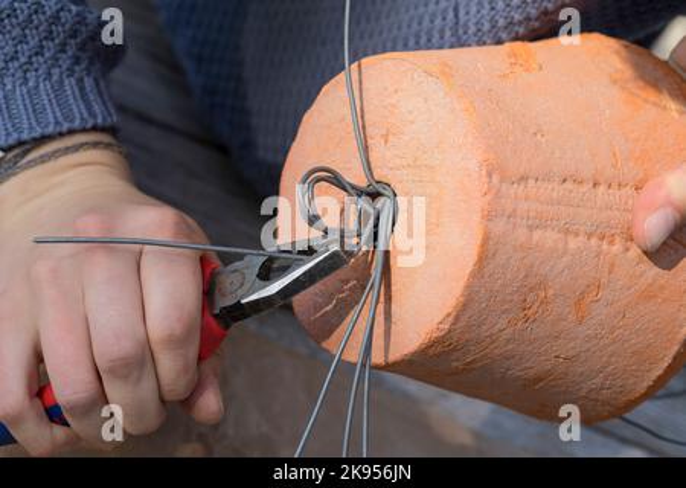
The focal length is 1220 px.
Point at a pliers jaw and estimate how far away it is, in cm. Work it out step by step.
Location: (272, 279)
Edges: (211, 304), (354, 250)
Span in the image = sqrt((354 - 211)^2 + (304 - 250)^2) = 153 px
Physical span ≈ 6.0 cm
Depth = focal length * physical span / span in the image = 1220 * 6.0 / 153 = 47.8 cm
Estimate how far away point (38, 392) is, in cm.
50.2
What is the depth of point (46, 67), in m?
0.551
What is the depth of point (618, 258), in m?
0.476
